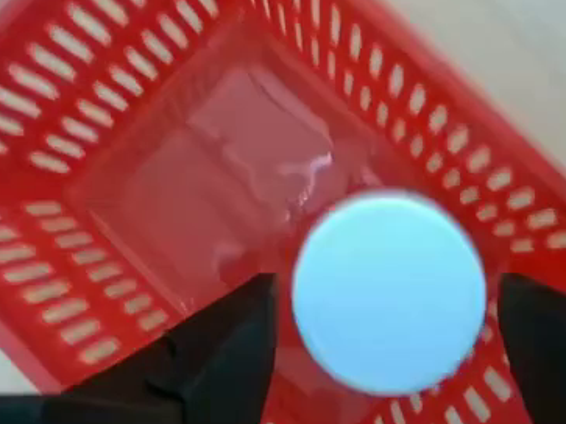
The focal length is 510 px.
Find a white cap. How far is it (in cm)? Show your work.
Position in the image: (389, 272)
Edge pixels: (389, 190), (389, 395)
Size in pixels = 395 − 190 = 205 px
Physical size ≈ 3.7 cm
Distance from the camera = focal length × physical size ÷ size in pixels = 510 × 3.7 ÷ 205 = 9.2 cm
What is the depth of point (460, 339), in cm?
9.0
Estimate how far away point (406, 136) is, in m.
0.149
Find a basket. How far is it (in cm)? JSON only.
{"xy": [195, 89], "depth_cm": 16.6}
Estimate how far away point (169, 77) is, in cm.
16.4
